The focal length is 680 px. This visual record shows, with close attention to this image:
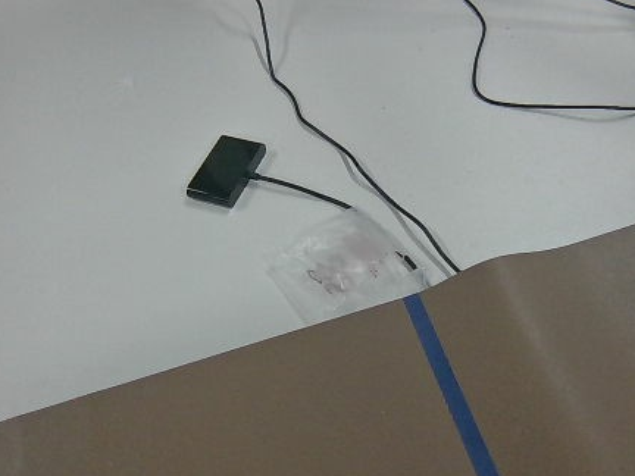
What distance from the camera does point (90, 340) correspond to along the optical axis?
1.739 feet

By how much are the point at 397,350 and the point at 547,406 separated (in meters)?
0.09

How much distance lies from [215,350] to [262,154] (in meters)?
0.20

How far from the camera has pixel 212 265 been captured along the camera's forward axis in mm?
559

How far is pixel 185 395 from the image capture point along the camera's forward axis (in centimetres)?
38.6

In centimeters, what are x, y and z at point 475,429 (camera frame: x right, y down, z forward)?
(8.3, 10.0, 34.8)

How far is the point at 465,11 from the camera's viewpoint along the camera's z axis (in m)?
0.73

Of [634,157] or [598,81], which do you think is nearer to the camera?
[634,157]

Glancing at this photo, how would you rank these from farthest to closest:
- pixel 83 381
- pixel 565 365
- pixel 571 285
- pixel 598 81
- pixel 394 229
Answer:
pixel 598 81
pixel 394 229
pixel 83 381
pixel 571 285
pixel 565 365

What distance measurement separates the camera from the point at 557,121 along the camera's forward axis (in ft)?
2.01

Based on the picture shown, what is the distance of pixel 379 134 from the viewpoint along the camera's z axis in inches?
24.82

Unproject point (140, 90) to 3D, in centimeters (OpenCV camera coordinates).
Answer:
(-17.7, -14.8, 71.0)

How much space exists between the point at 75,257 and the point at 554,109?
1.451 feet

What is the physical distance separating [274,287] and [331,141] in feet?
0.55

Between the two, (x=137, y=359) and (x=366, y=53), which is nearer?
(x=137, y=359)

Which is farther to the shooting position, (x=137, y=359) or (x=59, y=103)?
(x=59, y=103)

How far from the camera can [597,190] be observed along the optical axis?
557 millimetres

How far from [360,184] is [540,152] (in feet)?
0.53

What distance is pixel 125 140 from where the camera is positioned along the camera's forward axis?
66.6 centimetres

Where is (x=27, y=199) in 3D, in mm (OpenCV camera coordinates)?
(-259, -34, 635)

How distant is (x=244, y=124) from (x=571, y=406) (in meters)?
0.42

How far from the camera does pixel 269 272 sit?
54.6 cm

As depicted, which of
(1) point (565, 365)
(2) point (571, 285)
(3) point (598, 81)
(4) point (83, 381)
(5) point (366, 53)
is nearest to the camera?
(1) point (565, 365)
